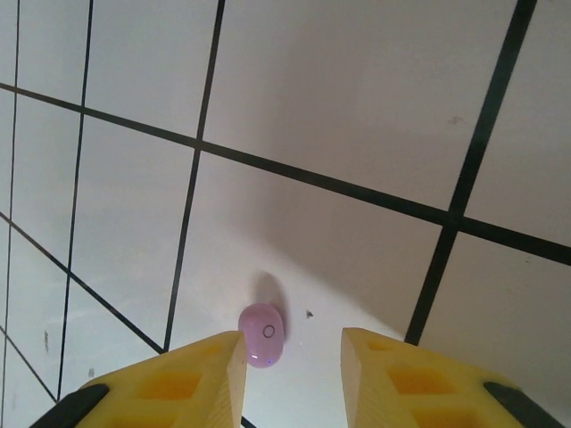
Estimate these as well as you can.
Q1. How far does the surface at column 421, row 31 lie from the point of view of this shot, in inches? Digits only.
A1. 3.6

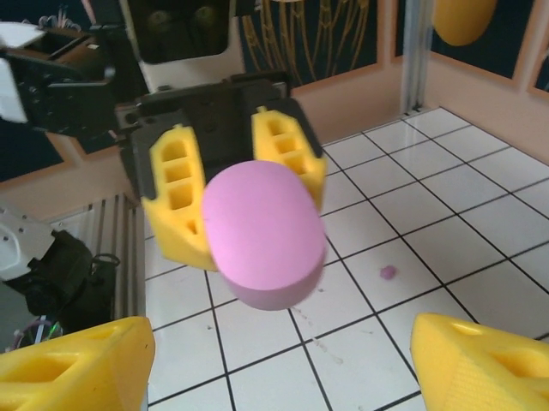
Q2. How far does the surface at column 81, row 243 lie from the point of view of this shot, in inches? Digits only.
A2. 17.8

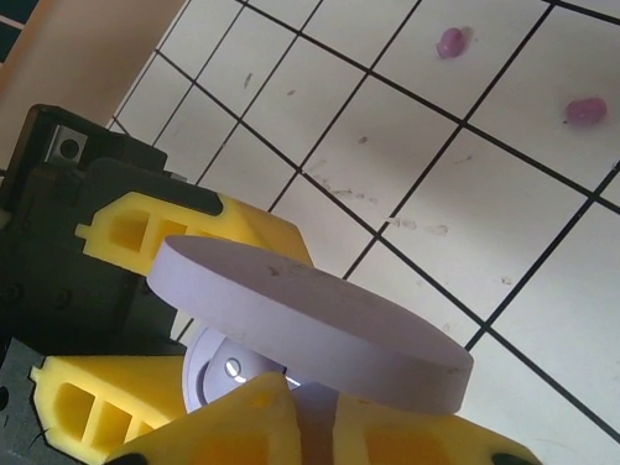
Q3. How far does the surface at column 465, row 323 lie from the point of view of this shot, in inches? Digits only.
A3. 12.3

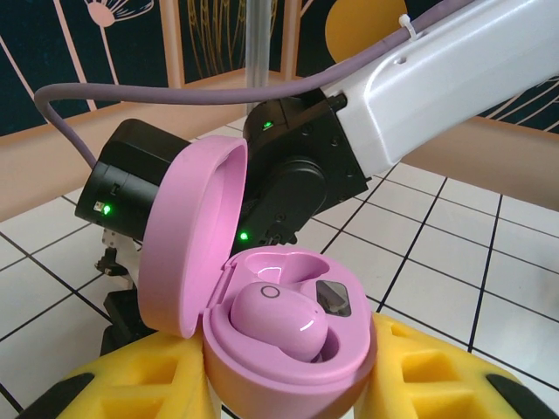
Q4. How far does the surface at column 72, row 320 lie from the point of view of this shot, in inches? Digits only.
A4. 14.4

